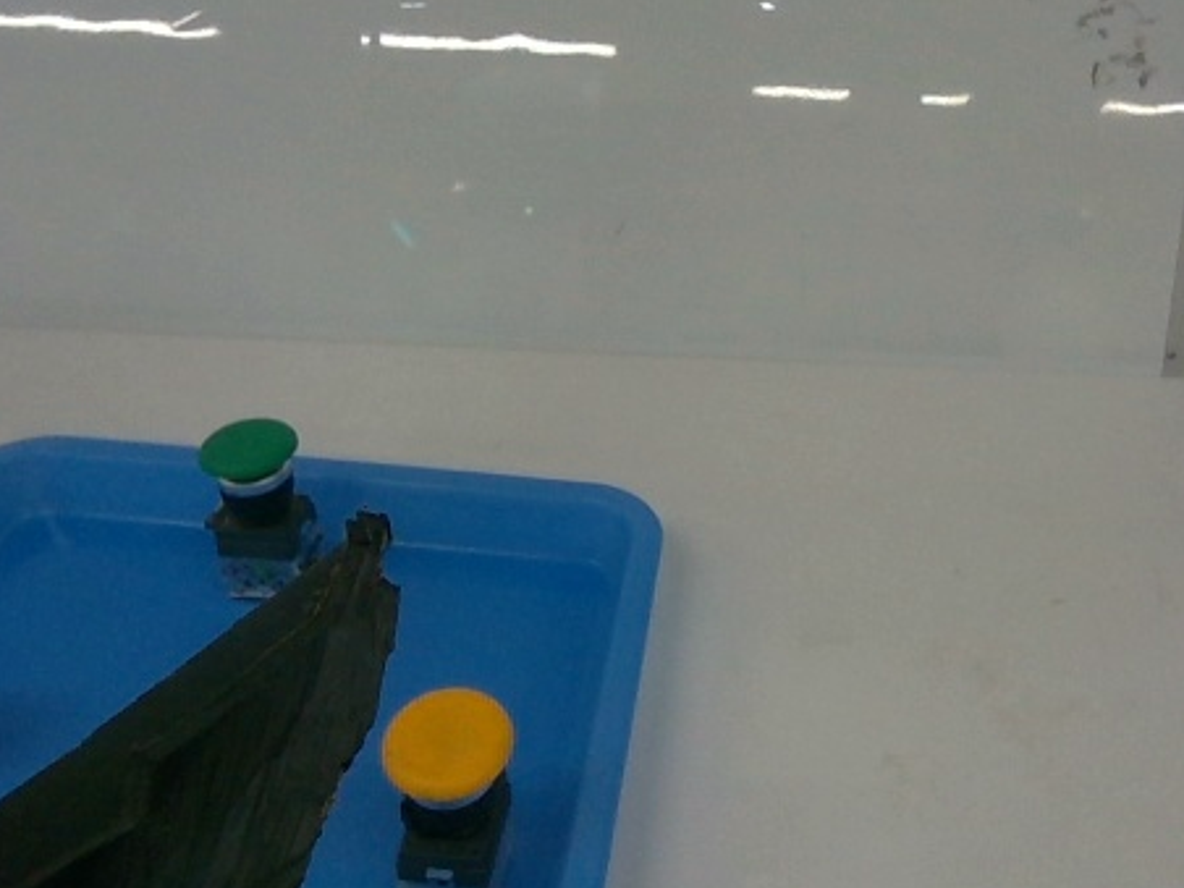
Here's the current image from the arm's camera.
What distance is there between the yellow button at (446, 753) and the green button at (242, 451) in inches? No need to be exact.
About 7 inches.
The yellow button at (446, 753) or the green button at (242, 451): which one is farther away from the camera?
The green button is the more distant one.
narrower than 0.72 inches, the yellow button at (446, 753)? Yes or no?
no
